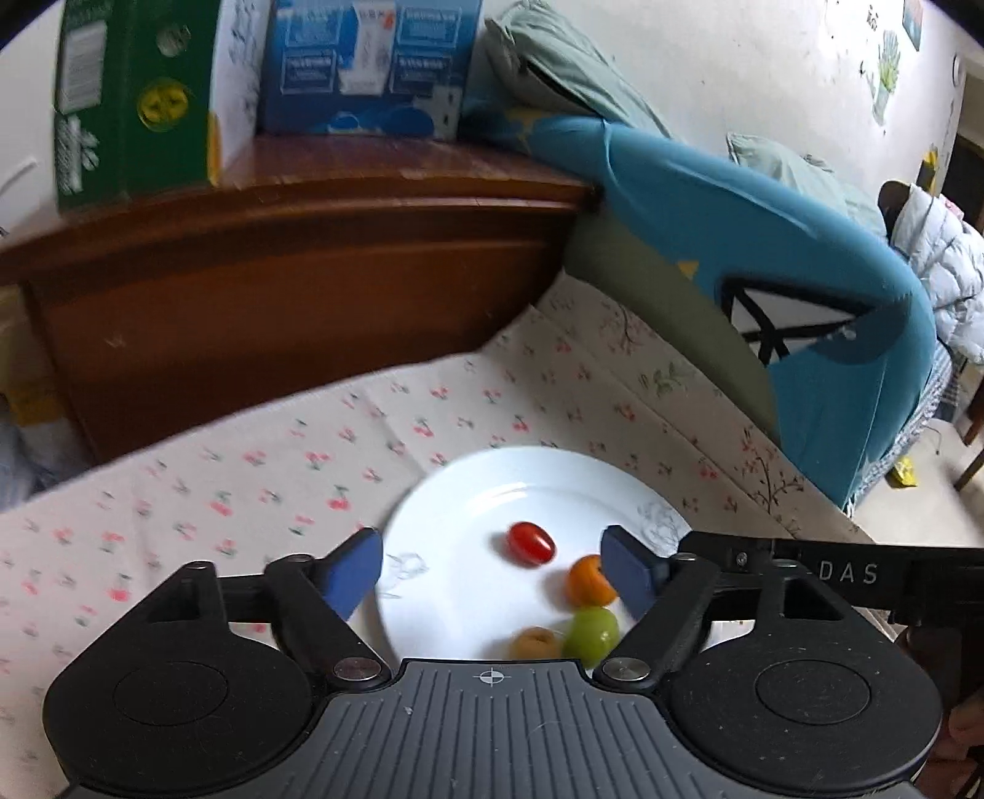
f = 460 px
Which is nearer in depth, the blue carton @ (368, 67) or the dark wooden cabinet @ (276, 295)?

The dark wooden cabinet.

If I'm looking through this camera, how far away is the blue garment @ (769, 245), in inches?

9.6in.

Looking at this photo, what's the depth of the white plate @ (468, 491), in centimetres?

28.7cm.

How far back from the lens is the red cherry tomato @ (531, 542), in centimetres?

25.6cm.

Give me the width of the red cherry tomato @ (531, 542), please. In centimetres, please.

3.1cm.

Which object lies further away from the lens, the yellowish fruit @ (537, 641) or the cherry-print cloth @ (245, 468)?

The cherry-print cloth.

